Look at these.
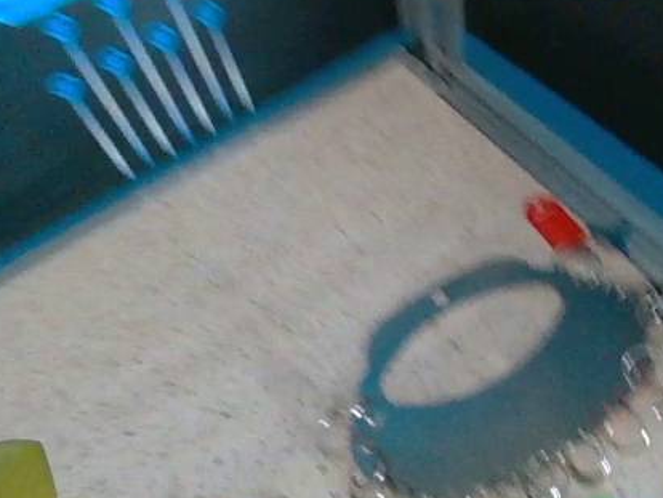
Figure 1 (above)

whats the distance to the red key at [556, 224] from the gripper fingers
about 31.7cm

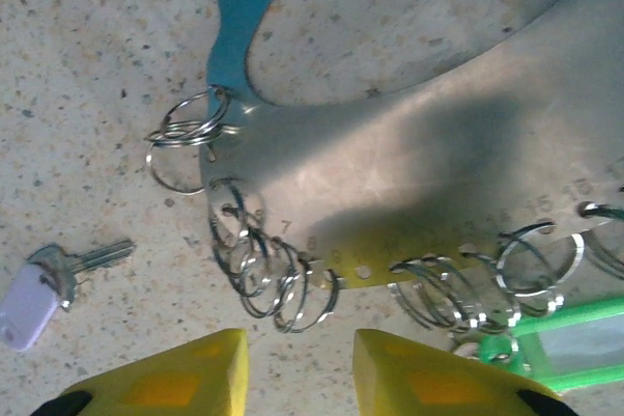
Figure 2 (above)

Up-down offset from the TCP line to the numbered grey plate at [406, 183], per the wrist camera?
up: 2.5cm

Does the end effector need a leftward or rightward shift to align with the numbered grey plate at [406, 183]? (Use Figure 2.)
right

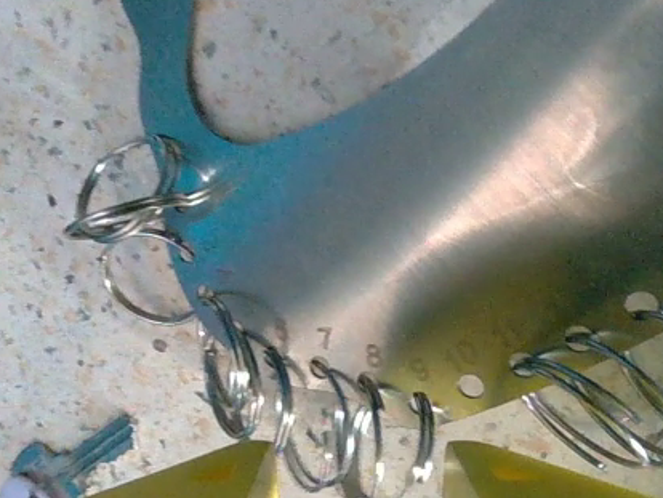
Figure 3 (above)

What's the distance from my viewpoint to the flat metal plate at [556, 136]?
about 9.2cm

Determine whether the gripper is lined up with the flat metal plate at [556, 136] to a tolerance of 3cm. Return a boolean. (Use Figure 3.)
false

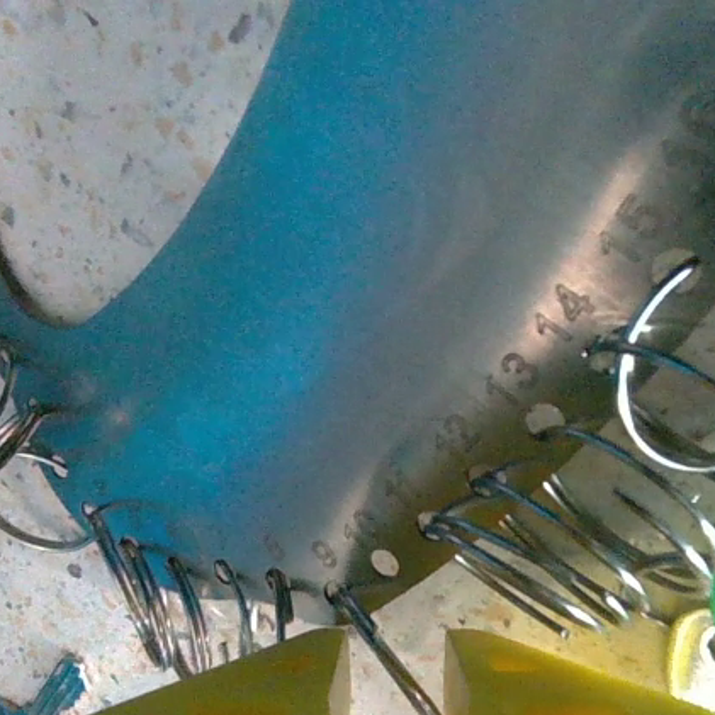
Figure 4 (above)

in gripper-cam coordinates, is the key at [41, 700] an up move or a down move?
down

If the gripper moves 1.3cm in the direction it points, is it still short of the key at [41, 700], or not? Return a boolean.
true

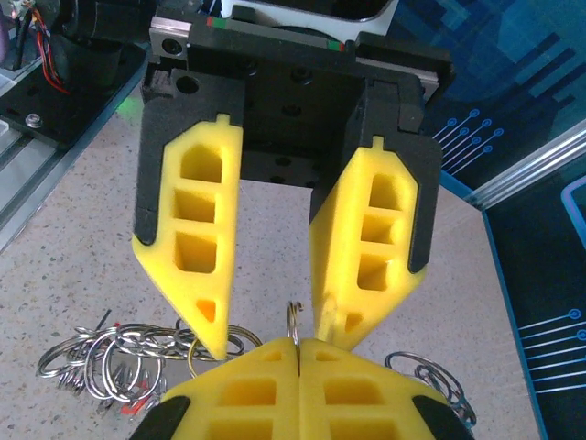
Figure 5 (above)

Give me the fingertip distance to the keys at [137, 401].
about 23.9cm

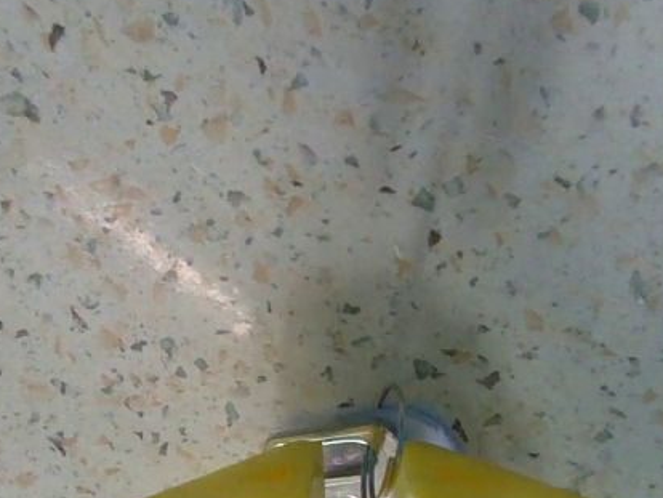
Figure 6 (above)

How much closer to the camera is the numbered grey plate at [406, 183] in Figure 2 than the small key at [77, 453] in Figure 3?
4.0cm

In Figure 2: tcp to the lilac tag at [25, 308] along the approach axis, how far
about 6.0cm

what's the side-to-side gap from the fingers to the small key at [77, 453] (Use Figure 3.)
left: 7.0cm

